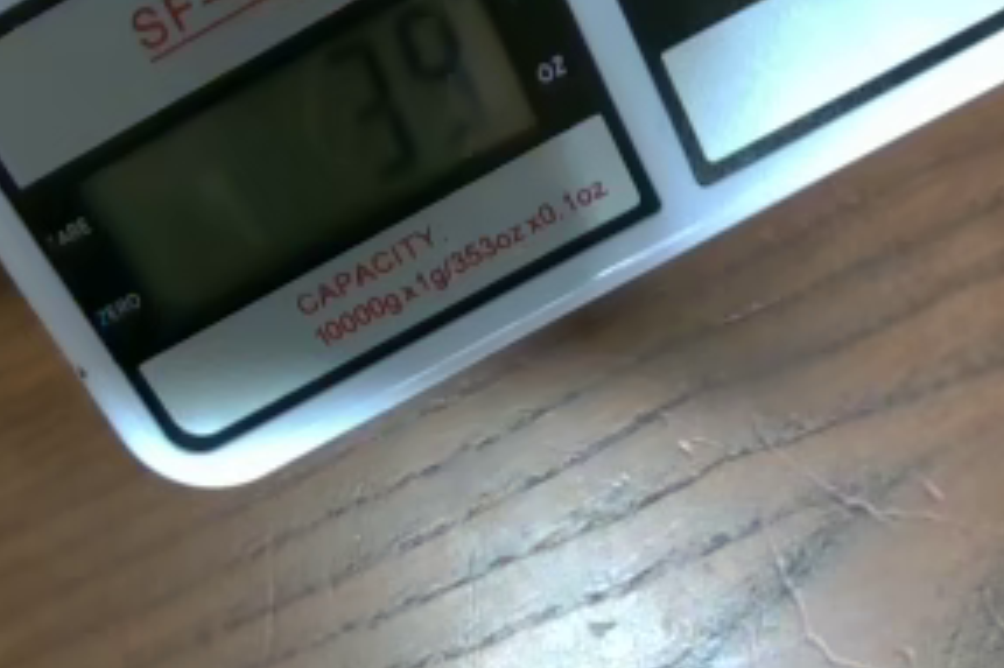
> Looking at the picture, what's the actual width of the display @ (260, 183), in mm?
21mm
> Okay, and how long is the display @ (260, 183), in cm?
5.2cm
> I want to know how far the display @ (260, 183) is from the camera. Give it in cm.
13.6cm
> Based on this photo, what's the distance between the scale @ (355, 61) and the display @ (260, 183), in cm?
1.8cm
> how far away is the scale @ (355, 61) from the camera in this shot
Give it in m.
0.132m
